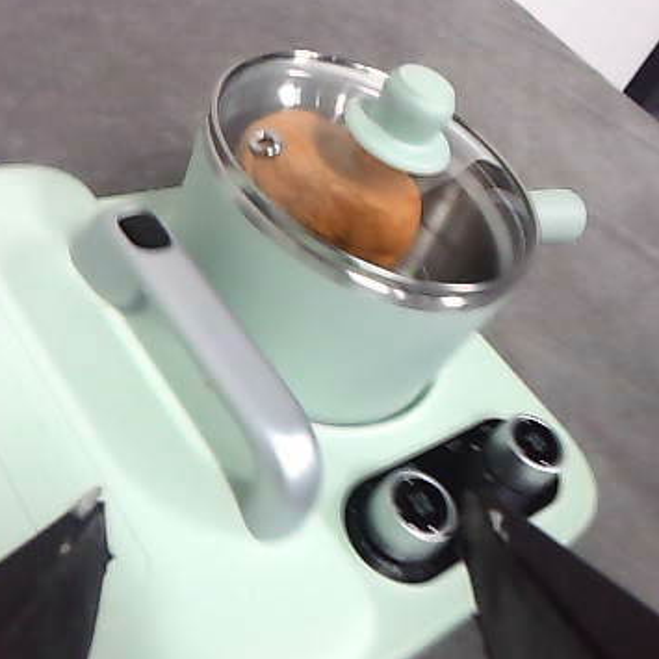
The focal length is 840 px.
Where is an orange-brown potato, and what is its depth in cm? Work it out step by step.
Pixel: (333, 186)
Edges: (252, 124), (415, 244)
Apparent size = sqrt((415 - 252)^2 + (244 - 124)^2) = 202 px
Actual size: about 9.0 cm
Distance from the camera = focal length * actual size / apparent size = 840 * 9.0 / 202 = 37.4 cm
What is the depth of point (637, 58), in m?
1.504
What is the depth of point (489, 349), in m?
0.463
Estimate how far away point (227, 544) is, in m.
0.288
